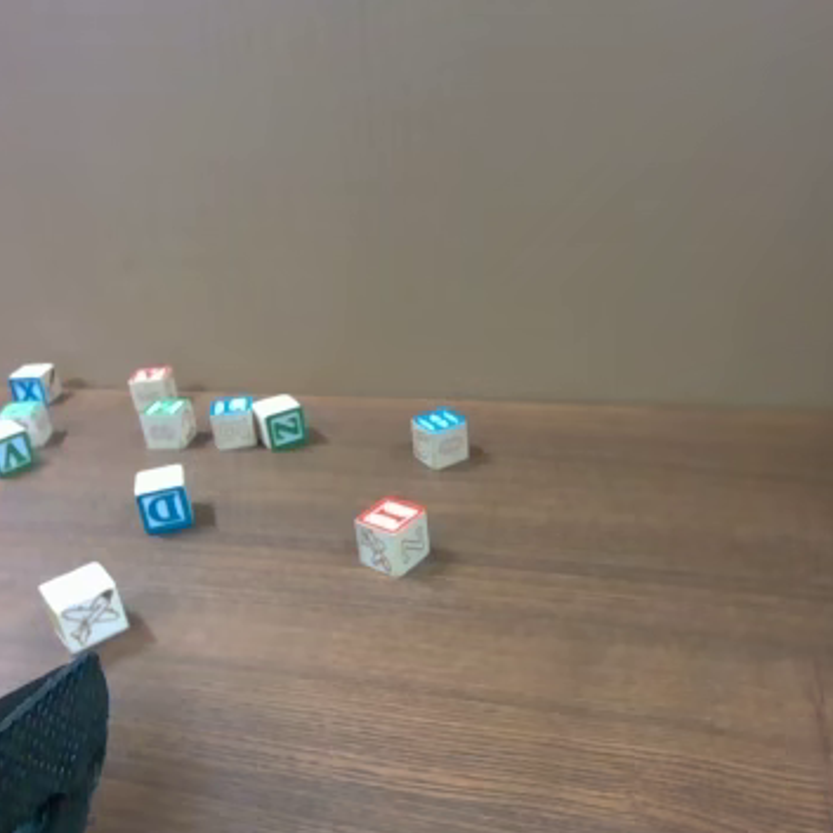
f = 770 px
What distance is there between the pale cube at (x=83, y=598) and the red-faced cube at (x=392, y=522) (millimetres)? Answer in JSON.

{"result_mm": 158}

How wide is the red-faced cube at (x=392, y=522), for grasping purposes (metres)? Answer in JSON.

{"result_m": 0.039}

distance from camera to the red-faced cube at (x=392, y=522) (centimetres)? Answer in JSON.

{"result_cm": 41.9}

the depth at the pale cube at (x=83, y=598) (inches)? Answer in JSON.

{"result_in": 14.8}

